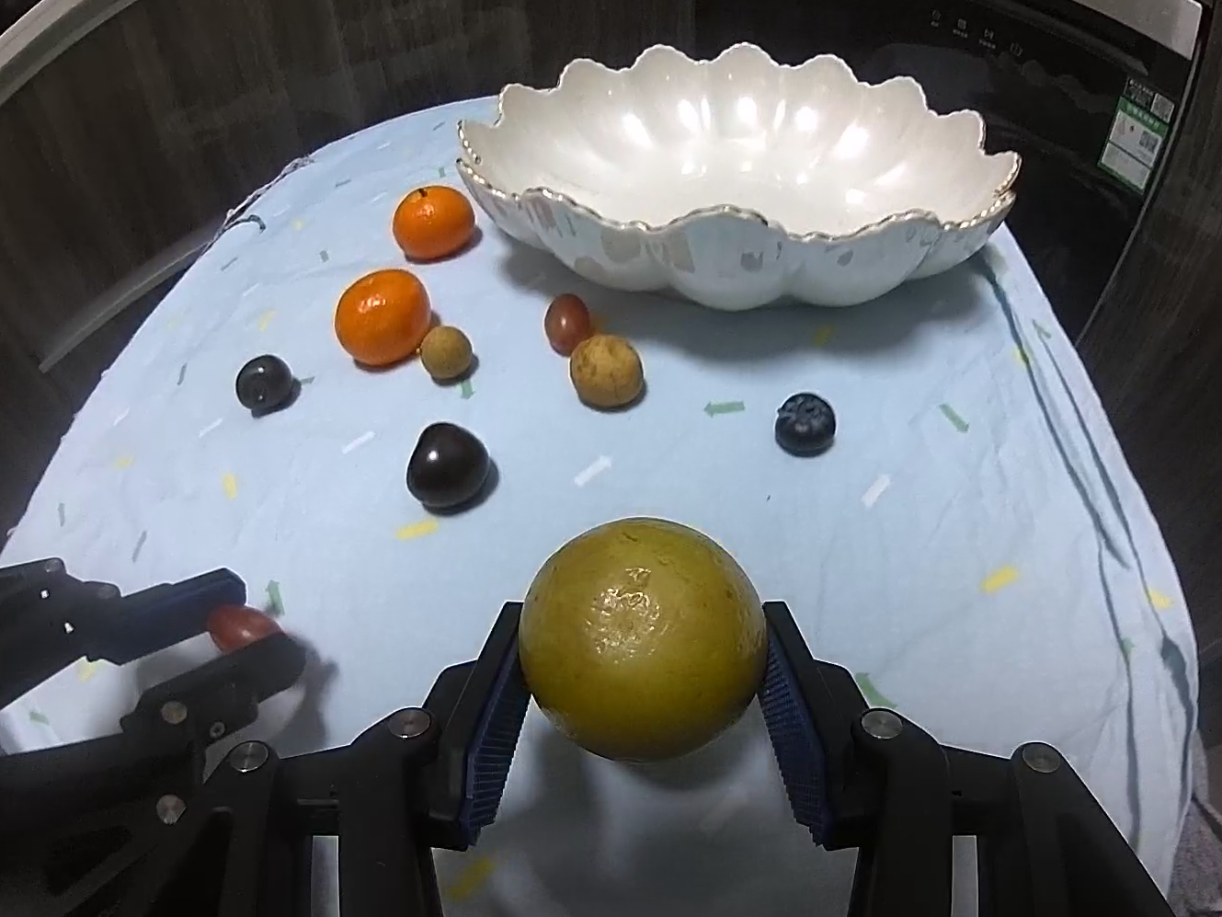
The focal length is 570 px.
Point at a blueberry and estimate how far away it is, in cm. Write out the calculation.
Pixel: (805, 423)
Opposite edges: (805, 392), (805, 457)
Apparent size = 457 - 392 = 65 px
True size ≈ 2.3 cm
Distance = focal length × true size / apparent size = 570 × 2.3 / 65 = 20.2 cm
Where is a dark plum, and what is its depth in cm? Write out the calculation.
Pixel: (445, 466)
Opposite edges: (417, 439), (479, 501)
Apparent size = √((479 - 417)² + (501 - 439)²) = 88 px
True size ≈ 2.9 cm
Distance = focal length × true size / apparent size = 570 × 2.9 / 88 = 18.8 cm
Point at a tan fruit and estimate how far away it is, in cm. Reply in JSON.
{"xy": [606, 372], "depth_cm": 19.7}
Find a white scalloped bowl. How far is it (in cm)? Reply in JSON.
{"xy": [727, 263], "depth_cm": 17.7}
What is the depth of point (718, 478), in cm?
18.7
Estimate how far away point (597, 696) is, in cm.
8.5
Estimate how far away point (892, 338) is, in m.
0.222
